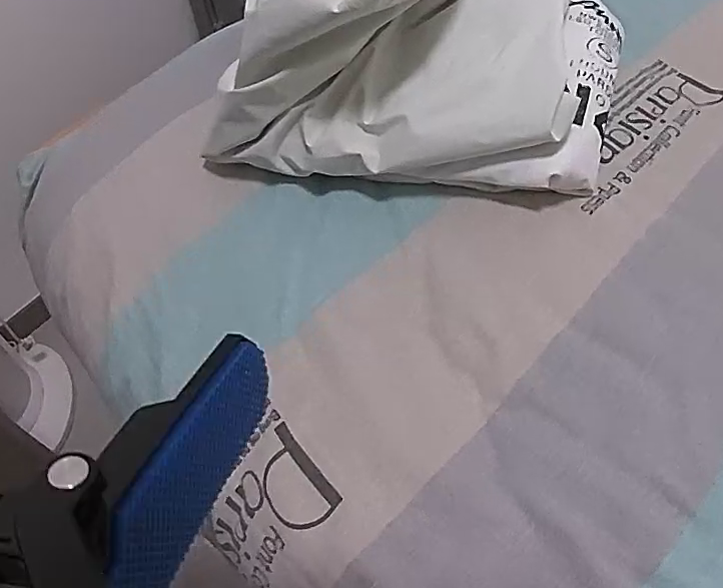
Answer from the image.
### Give me the range from the camera to the surface at <418, 365>.
A: 42.0 centimeters
B: 22.7 centimeters
A

### I'd like to know the distance between the surface at <608, 263> and the surface at <225, 106>.
A: 81.7 centimeters
B: 33.9 centimeters
C: 126.9 centimeters
D: 52.6 centimeters
B

### Compute the depth of the surface at <172, 226> in camera coordinates.
A: 35.1 centimeters
B: 22.5 centimeters
C: 54.9 centimeters
C

### Find out if the surface at <608, 263> is farther than 80 centimeters from the camera
A: No
B: Yes
A

### I need to know if the surface at <225, 106> is closer than 30 centimeters to the camera.
A: Yes
B: No
B

### Depth order question: does the surface at <639, 438> come after the surface at <177, 388> going away from the camera?
A: Yes
B: No
B

### Checking: how far is the surface at <220, 23> from my camera right now?
A: 90.5 centimeters
B: 60.7 centimeters
A

### Can you measure the surface at <418, 365> to the surface at <172, 226>?
A: 26.9 centimeters
B: 12.6 centimeters
C: 57.2 centimeters
A

